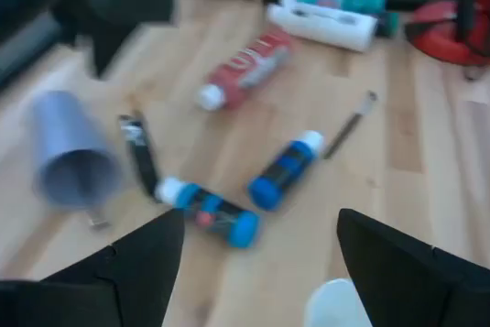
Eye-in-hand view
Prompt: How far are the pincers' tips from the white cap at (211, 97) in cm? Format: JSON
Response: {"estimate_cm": 27.2}

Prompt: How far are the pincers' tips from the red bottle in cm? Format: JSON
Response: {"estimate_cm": 30.3}

